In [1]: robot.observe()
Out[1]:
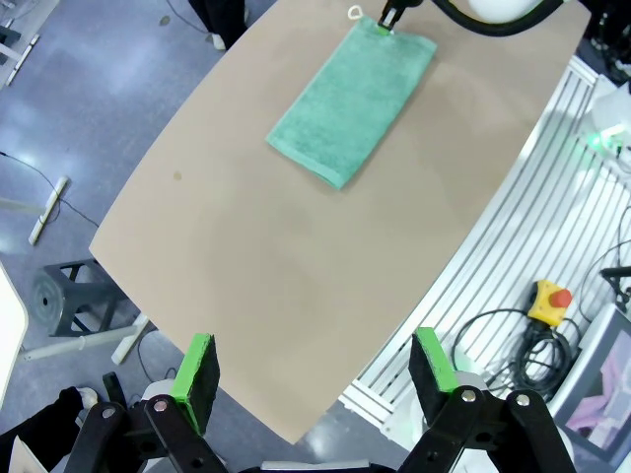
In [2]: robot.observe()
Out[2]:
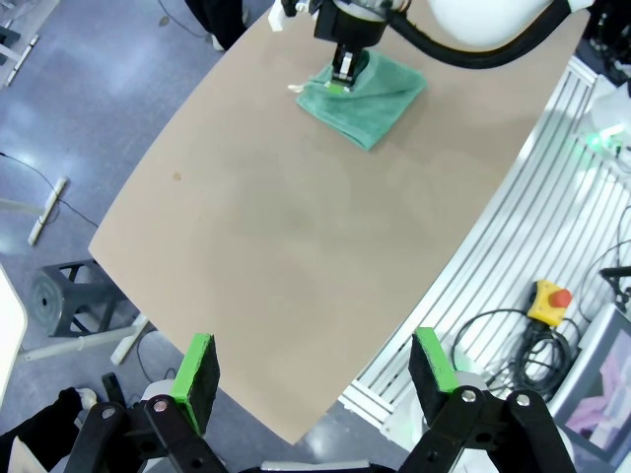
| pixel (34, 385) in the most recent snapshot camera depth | 171.6 cm |
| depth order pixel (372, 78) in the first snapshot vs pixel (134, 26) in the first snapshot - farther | pixel (134, 26) in the first snapshot |
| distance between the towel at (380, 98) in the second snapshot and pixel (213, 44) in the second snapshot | 148.1 cm |
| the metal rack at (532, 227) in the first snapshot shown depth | 68.2 cm |
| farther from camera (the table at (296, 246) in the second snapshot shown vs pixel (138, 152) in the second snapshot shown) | pixel (138, 152) in the second snapshot shown |
